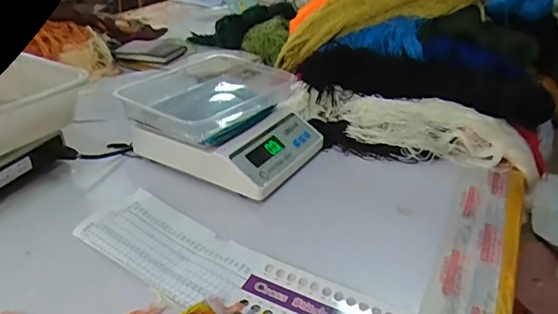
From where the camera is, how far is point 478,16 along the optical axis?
2.644 feet

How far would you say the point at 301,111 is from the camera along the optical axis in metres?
0.874

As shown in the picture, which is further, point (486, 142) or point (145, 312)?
point (486, 142)

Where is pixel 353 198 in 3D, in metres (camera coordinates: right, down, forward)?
(0.109, 0.061, 0.668)

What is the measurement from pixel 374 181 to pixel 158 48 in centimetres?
59.7

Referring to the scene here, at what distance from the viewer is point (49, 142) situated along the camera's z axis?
0.668 meters

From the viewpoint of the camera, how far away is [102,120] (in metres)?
0.826

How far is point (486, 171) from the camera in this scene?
0.749m

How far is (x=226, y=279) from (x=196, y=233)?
8.9 cm

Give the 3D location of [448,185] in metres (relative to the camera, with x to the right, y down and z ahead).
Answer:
(0.248, 0.042, 0.675)

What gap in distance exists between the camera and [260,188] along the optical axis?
623 mm

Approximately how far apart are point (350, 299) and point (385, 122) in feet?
1.202

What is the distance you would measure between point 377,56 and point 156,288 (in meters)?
0.560

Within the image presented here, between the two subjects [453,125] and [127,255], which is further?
[453,125]

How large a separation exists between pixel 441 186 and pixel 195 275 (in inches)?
14.97

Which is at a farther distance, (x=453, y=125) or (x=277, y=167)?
(x=453, y=125)

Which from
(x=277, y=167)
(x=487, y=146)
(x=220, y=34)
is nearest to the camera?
(x=277, y=167)

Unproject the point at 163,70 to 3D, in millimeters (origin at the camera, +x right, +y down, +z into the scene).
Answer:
(-257, -192, 1025)

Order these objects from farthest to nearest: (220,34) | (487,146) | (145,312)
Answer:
1. (220,34)
2. (487,146)
3. (145,312)

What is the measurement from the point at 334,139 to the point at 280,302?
362 millimetres

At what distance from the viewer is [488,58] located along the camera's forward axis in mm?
800

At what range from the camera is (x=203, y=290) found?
1.594 feet

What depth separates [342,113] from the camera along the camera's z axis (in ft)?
2.709
